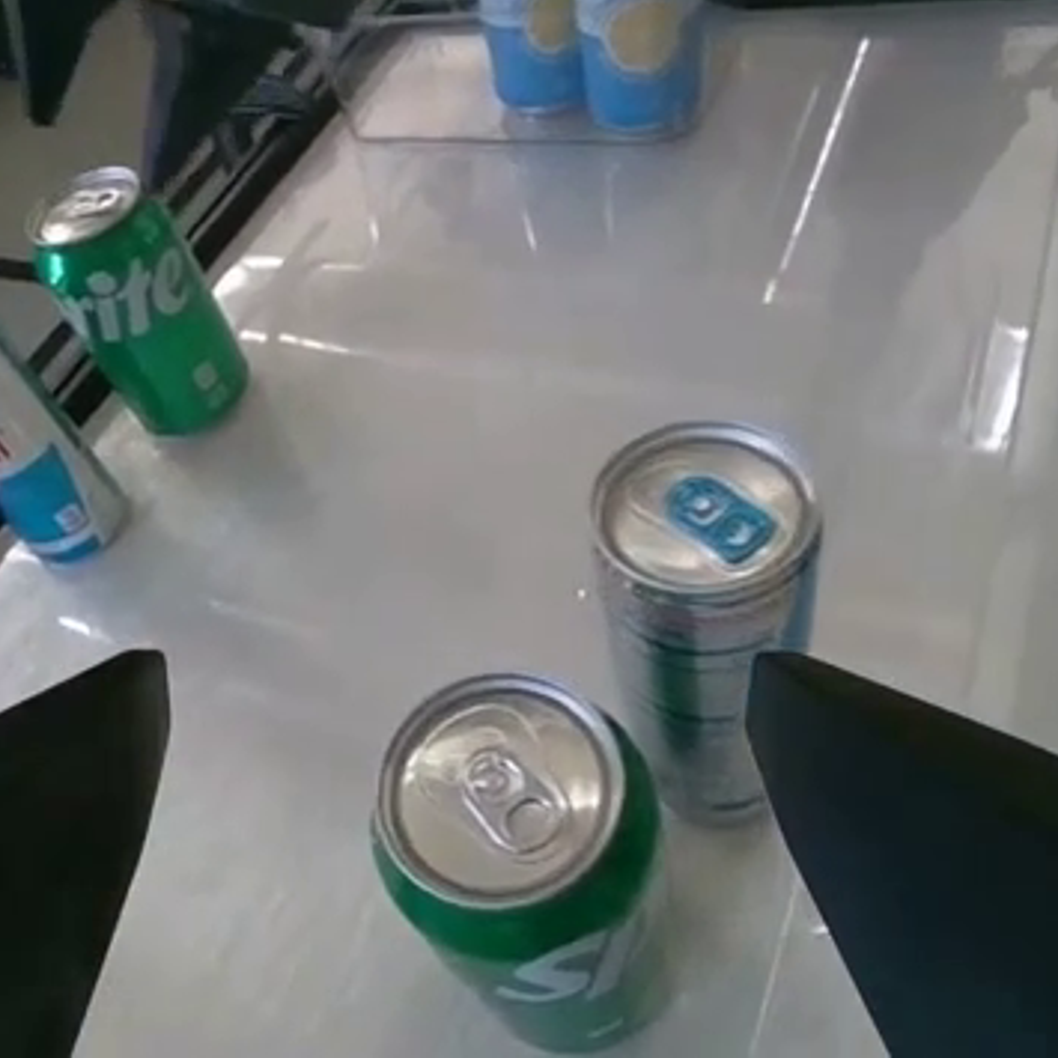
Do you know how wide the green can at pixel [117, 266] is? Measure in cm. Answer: 6.2 cm
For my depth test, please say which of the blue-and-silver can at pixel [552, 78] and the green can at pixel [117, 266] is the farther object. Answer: the blue-and-silver can
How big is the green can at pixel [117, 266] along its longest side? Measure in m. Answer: 0.128 m
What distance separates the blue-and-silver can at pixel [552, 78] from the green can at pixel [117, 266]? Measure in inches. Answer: 11.2 in
